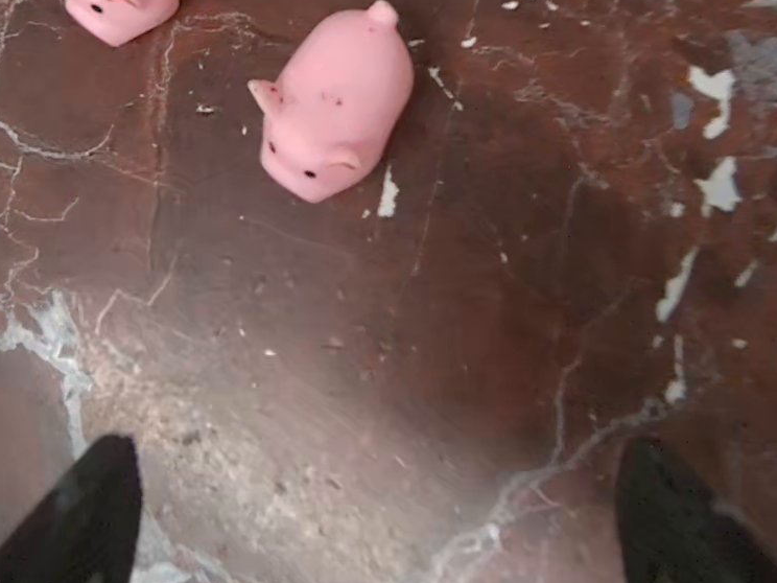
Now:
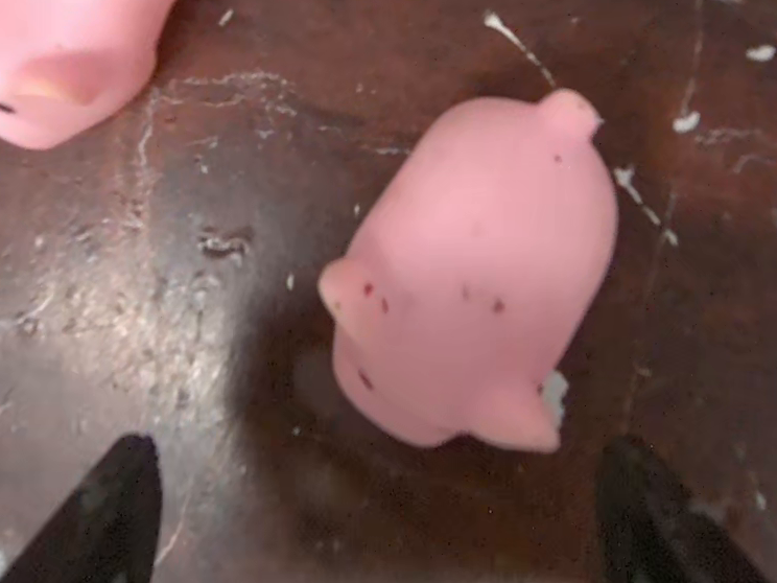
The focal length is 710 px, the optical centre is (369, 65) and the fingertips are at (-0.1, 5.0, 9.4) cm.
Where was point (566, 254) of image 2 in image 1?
[376, 76]
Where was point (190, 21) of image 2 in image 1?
out of view
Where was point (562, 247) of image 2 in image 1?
[374, 72]
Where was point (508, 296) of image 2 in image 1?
[344, 97]
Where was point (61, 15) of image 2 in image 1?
out of view
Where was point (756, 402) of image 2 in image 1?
[502, 199]
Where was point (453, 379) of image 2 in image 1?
[315, 143]
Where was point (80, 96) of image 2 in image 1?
[140, 4]
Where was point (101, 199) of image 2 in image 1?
[141, 82]
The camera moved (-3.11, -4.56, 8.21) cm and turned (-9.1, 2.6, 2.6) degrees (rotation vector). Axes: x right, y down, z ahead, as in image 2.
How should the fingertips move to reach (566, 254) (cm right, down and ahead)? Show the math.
Match in image 1: (376, 76)
Lens distortion: small
Without the rotation = (376, 76) rotated by (9.1, -2.6, -2.6) degrees = (342, -37)
Disparity in y = -37 − 254 = -291 px
Pixels from centre = -37 − 65 = -102 px
Depth = (focal length × move down − pixels from centre × move ahead) / disparity = (710 × (-4.56) − (-102) × 8.21) / (-291) = (-3237.6 − (-837.42)) / (-291) = -2400.18 / (-291) = 8.2 cm
Right of the camera = (x − centre x) × depth / focal length = (566 − 369) × 8.2 / 710 = 2.3 cm
Down from the camera = (y − centre y) × depth / focal length = (254 − 65) × 8.2 / 710 = 2.2 cm
From the fingertips = (right, down, depth) − fingertips = (2.3, 2.2, 8.2) − (-0.1, 5.0, 9.4) = (2.4, -2.8, -1.2) cm
If I closed now, would that point be between the fingertips? no
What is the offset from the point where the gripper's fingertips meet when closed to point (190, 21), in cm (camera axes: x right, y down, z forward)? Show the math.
Match in image 1: out of view, so can't triangulate
Depth by eye ≈ 11.8 cm
Right of the camera = (x − centre x) × depth / focal length = (190 − 369) × 11.8 / 710 = -3.0 cm
Down from the camera = (y − centre y) × depth / focal length = (21 − 65) × 11.8 / 710 = -0.7 cm
From the fingertips = (right, down, depth) − fingertips = (-3.0, -0.7, 11.8) − (-0.1, 5.0, 9.4) = (-2.9, -5.7, 2.4) cm
If I closed now, would that point be between the fingertips? no
